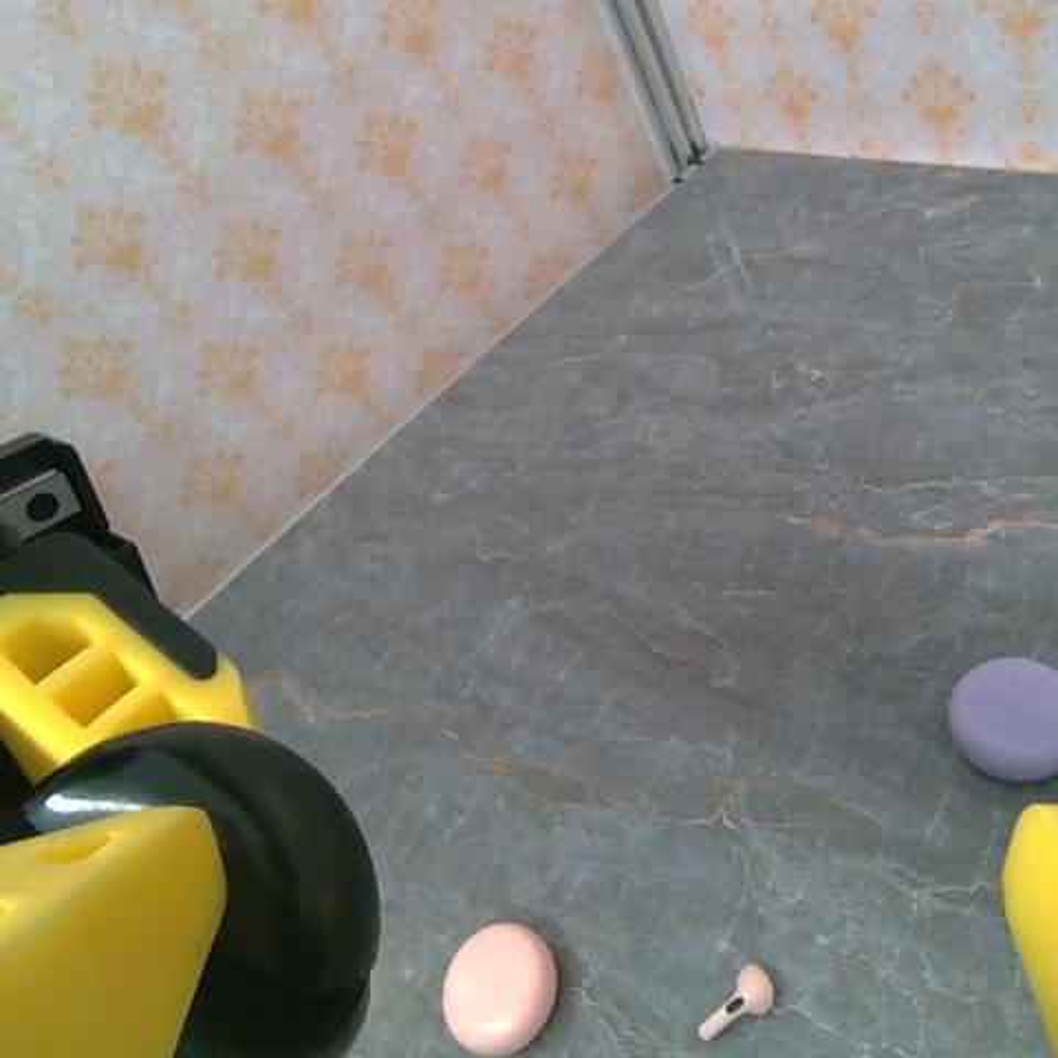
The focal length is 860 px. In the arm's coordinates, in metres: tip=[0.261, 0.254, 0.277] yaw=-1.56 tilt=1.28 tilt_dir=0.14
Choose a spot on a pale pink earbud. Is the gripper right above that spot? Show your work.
Pale pink earbud: at (754, 997)
Going straight down, the gripper lands: below the picture
Gap right in the picture ~ -0.054 m
Gap up in the picture ~ 0.061 m
Picture right, in the arm's axes = (cos(yaw), sin(yaw)) = (cos(-1.56), sin(-1.56)) = (0.011, -1.000)
Picture up, in the arm's axes = (-sin(yaw), cos(yaw)) = (1.000, 0.011)
Move = gap right * picture right + gap up * picture up = -0.054 * (0.011, -1.000) + 0.061 * (1.000, 0.011) = (0.060, 0.055) m
Goal = tip + move = (0.261, 0.254) + (0.060, 0.055) = (0.321, 0.309) m
Length of the move = sqrt(0.060**2 + 0.055**2) = 0.081 m
Lined up (within 0.02 m)? 0.081 >= 0.02, so no
